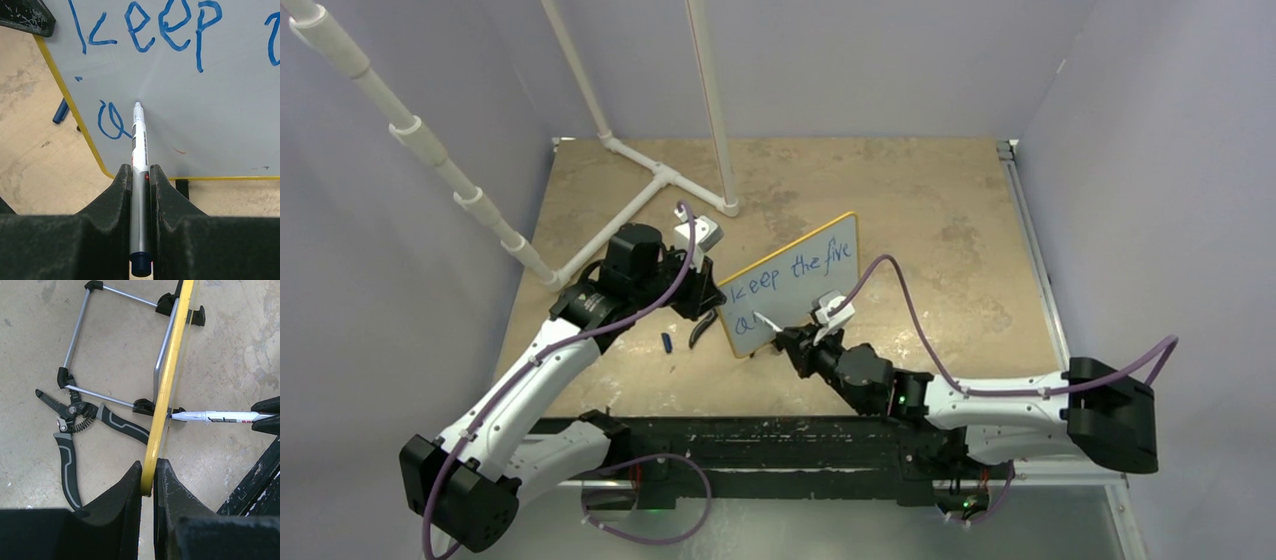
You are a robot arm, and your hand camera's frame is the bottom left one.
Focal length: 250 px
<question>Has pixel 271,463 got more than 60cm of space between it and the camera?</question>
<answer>no</answer>
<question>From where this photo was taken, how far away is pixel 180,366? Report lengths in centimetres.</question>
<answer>35.8cm</answer>
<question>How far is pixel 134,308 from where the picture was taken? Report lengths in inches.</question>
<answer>14.1in</answer>
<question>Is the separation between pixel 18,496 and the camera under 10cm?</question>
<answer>no</answer>
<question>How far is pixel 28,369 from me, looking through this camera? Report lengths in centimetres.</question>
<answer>32.4cm</answer>
